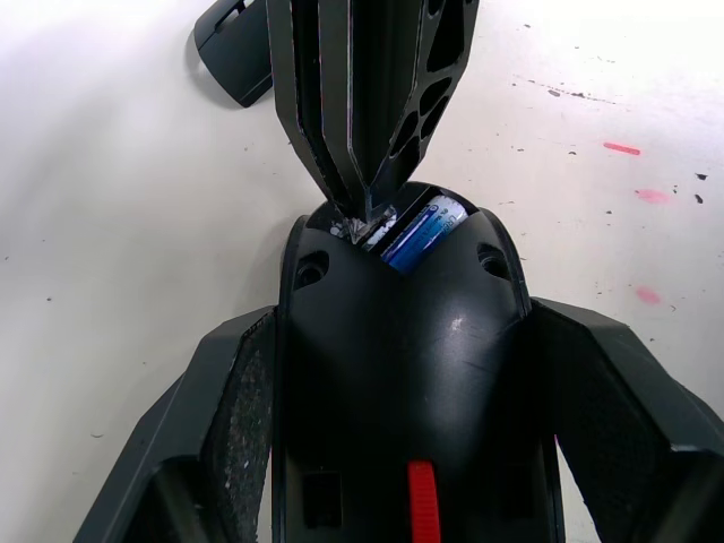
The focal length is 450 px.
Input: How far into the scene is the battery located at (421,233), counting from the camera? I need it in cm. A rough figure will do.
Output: 11 centimeters
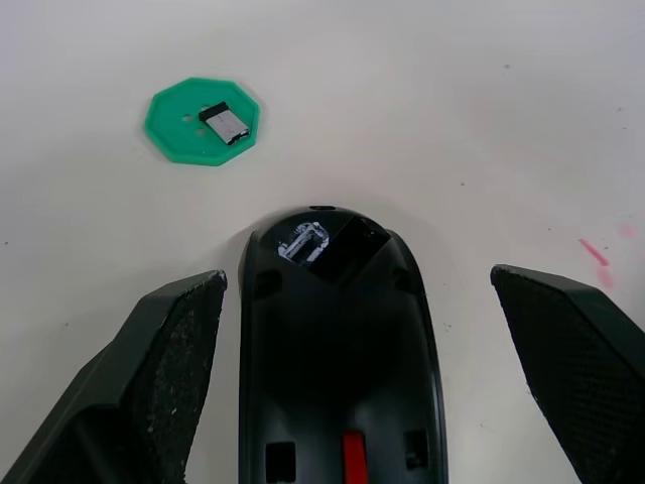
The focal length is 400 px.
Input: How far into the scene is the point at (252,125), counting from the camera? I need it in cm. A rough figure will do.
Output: 18 centimeters
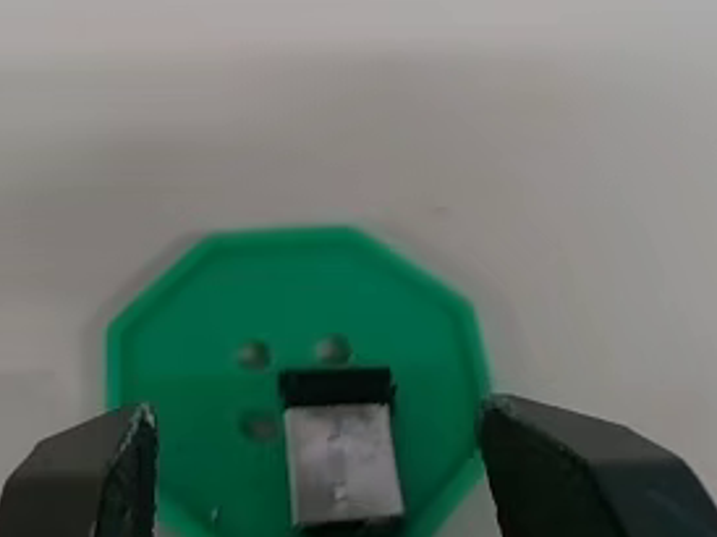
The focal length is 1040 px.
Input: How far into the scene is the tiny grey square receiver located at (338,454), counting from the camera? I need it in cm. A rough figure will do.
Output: 12 centimeters
